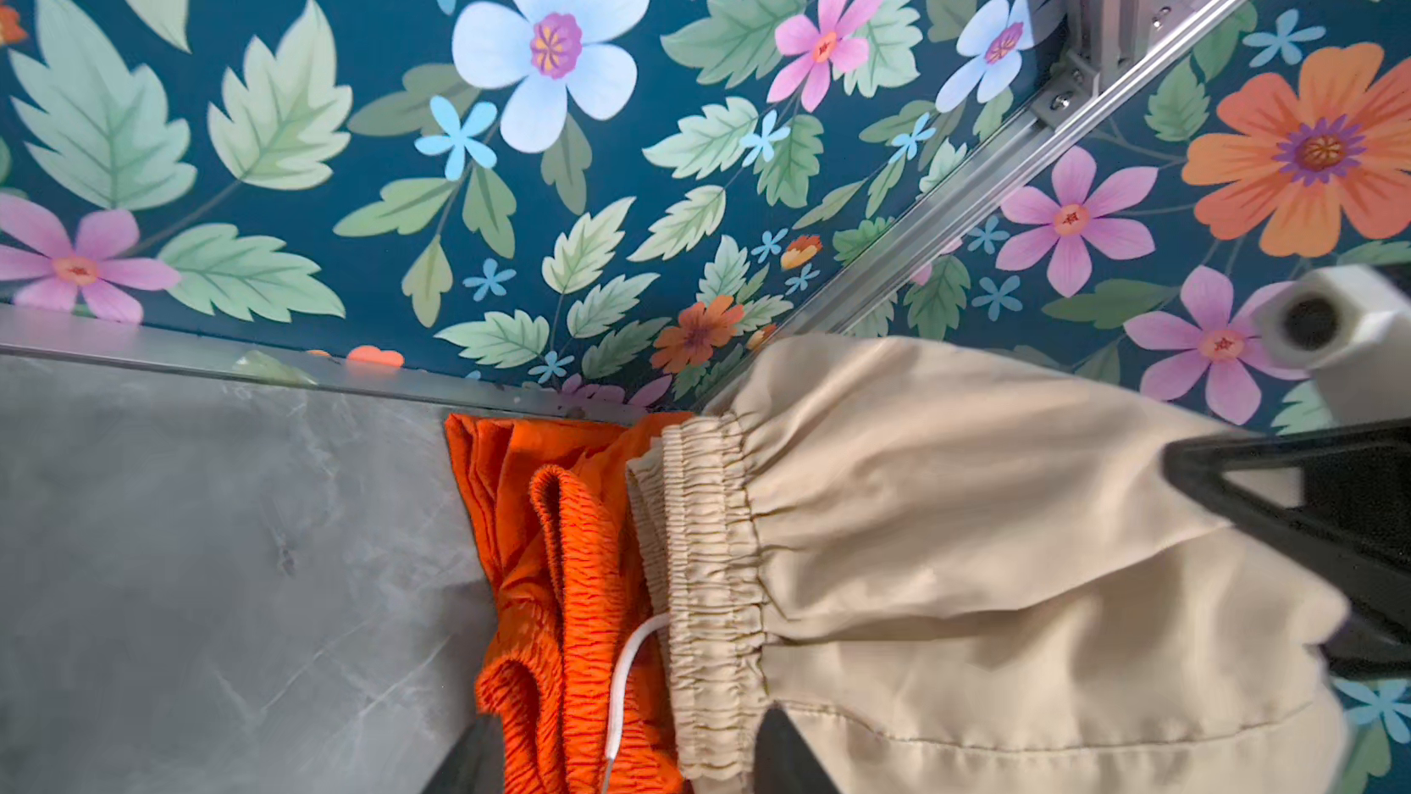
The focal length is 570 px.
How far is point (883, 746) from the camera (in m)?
0.20
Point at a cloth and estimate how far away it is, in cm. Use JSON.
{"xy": [933, 565], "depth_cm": 20.2}
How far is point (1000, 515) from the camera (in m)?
0.21
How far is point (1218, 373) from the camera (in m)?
0.37
